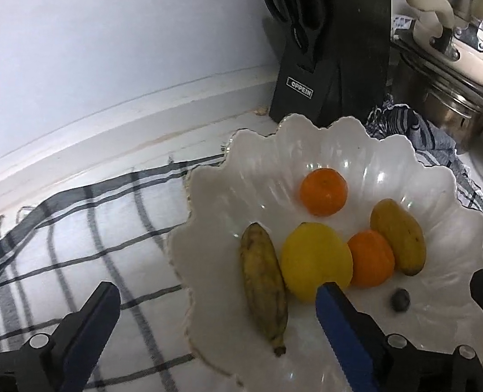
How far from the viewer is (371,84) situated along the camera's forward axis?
0.313 metres

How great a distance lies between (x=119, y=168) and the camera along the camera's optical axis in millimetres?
306

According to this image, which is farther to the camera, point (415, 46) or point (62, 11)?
point (415, 46)

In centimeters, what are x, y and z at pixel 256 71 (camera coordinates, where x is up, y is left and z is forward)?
(17.6, -2.3, 36.3)

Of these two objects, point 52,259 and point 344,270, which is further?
point 52,259

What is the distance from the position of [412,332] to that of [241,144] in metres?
0.228

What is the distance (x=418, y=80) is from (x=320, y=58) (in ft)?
0.679

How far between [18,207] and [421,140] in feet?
1.854

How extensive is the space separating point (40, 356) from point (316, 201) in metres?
0.236

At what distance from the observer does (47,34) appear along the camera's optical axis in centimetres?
18.6

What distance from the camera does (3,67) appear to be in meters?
0.176

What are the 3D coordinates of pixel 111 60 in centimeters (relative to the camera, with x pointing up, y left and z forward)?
(15.0, 13.6, 25.0)

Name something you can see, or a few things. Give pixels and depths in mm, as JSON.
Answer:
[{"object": "banana", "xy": [264, 280], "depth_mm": 192}, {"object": "lemon", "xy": [315, 260], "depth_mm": 182}, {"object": "bowl", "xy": [311, 139], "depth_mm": 266}, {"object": "mango", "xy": [398, 236], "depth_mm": 214}, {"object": "blueberry", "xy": [399, 301], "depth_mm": 195}, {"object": "knife block", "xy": [333, 54], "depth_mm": 251}]

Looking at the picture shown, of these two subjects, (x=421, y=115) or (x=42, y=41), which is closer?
(x=42, y=41)

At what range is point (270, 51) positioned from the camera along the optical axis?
35.2 cm

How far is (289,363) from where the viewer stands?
17.0 centimetres

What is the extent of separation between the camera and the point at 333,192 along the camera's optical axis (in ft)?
0.802

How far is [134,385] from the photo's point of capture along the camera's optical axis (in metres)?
0.162
